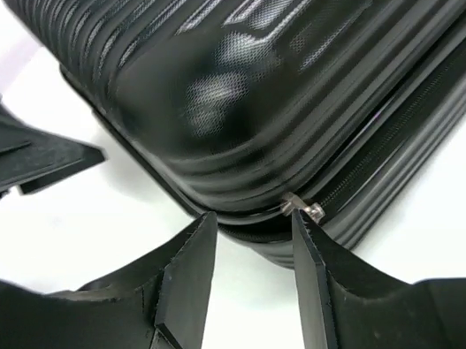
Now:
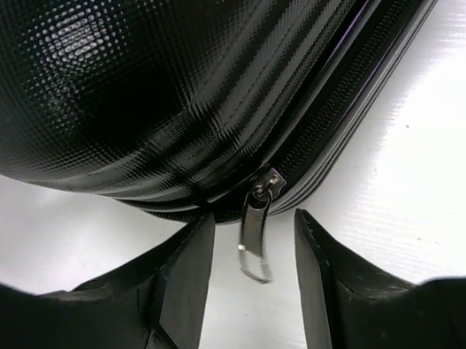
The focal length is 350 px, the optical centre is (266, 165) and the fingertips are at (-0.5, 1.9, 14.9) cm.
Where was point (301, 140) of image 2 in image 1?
[343, 182]
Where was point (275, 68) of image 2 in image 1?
[324, 123]
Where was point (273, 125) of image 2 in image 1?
[317, 169]
